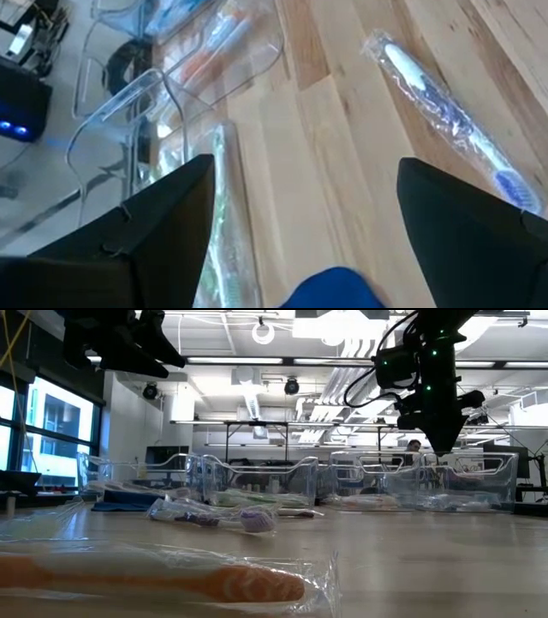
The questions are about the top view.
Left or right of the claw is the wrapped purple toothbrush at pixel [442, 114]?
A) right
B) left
A
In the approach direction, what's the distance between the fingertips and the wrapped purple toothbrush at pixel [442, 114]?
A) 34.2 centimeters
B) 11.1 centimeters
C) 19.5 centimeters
C
